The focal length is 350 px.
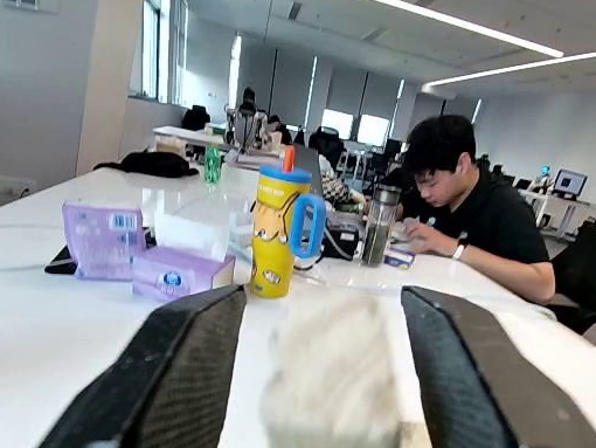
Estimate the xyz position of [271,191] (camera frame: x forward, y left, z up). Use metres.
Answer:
(0.546, 0.039, 0.048)

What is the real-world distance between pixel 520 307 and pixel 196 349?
2.812ft

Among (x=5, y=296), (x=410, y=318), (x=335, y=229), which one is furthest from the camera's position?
(x=335, y=229)

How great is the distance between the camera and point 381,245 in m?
0.826

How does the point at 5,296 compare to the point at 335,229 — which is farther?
the point at 335,229

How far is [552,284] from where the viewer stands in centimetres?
88.7

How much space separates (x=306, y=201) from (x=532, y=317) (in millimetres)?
542

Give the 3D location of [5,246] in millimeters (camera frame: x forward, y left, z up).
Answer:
(617, 483, -40)

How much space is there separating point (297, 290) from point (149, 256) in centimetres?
25.0

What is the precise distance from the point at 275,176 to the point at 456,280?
1.812ft

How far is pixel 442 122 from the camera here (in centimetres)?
105.6

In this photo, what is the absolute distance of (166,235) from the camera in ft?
1.796

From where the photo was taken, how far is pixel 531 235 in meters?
0.956

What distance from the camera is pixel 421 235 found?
3.385ft

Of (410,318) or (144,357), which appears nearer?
(144,357)

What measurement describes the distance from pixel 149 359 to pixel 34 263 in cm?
64.3

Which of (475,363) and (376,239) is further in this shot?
(376,239)

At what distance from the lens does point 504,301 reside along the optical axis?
2.470 feet

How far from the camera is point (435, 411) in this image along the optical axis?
0.216 feet

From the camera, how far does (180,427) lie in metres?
0.058

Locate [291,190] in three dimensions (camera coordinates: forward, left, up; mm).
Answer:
(542, 9, 49)

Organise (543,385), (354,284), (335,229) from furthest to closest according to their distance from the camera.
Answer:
(335,229) → (354,284) → (543,385)

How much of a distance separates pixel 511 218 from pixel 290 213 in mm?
760
